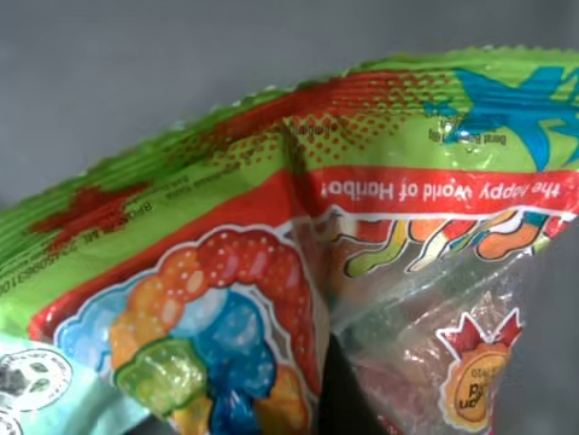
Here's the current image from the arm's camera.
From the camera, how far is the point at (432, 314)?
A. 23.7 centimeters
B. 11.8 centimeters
B
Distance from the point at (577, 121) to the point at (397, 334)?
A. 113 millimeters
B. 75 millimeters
B
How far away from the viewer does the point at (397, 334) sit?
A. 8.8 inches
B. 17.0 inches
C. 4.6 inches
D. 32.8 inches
C
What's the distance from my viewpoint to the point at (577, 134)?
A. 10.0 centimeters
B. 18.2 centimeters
A
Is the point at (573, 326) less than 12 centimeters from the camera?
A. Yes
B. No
B
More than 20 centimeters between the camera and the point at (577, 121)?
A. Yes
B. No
B
